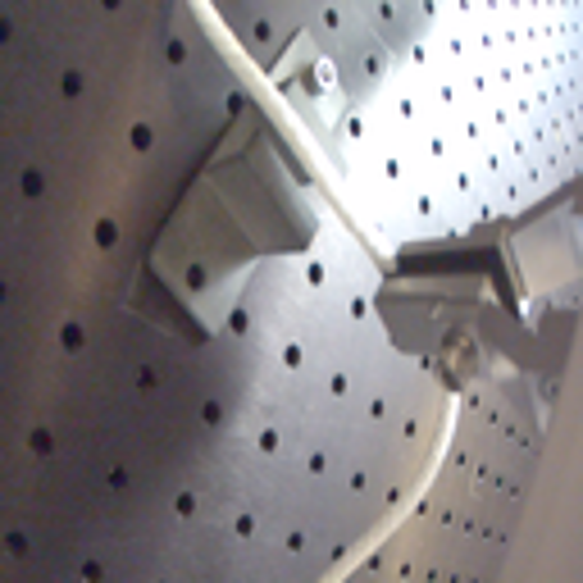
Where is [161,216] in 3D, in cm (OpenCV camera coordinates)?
(-4.0, -1.8, 14.0)

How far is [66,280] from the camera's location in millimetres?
123

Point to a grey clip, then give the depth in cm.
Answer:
(239,216), 14.9 cm

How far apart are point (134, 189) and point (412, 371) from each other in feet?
0.444

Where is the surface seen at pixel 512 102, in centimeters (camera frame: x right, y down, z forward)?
(13.4, -9.0, 26.7)

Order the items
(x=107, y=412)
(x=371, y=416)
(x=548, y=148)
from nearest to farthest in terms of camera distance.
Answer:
1. (x=107, y=412)
2. (x=371, y=416)
3. (x=548, y=148)

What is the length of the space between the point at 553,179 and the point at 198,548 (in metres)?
0.295

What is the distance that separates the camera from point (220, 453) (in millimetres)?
154

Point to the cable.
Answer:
(275, 116)

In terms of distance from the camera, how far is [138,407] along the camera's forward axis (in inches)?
5.39

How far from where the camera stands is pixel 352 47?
0.607 ft

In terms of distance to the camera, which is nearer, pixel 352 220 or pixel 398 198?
pixel 352 220

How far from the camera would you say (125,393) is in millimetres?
134

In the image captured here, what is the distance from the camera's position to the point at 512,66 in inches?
10.56

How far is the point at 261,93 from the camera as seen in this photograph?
0.407 ft

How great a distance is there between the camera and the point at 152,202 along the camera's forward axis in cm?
13.8

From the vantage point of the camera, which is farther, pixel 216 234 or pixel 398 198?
pixel 398 198

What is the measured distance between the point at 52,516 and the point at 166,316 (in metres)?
0.057

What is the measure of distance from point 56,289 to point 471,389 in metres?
0.204
